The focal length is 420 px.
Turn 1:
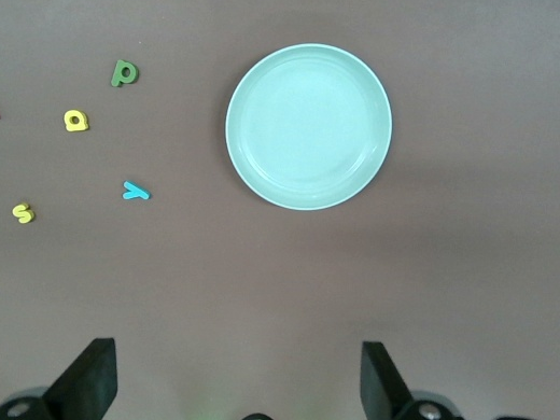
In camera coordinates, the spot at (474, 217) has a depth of 57.1 centimetres.
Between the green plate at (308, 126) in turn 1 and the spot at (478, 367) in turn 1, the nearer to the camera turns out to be the green plate at (308, 126) in turn 1.
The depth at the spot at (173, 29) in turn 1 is 47.3 centimetres.
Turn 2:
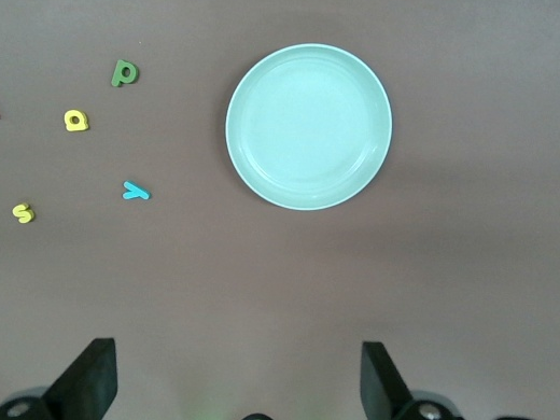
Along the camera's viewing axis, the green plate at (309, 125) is 51.4 centimetres out.
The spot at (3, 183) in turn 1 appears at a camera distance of 52.4 centimetres.
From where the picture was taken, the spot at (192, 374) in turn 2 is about 63.8 centimetres away.
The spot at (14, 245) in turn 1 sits 55.4 centimetres from the camera.
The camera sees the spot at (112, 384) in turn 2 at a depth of 14.9 centimetres.
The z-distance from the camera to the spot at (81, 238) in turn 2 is 55.5 centimetres.
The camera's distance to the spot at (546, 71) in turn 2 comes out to 51.0 centimetres.
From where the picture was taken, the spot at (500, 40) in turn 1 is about 49.6 centimetres away.
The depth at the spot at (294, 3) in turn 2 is 47.1 centimetres.
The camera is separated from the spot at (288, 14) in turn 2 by 47.4 centimetres.
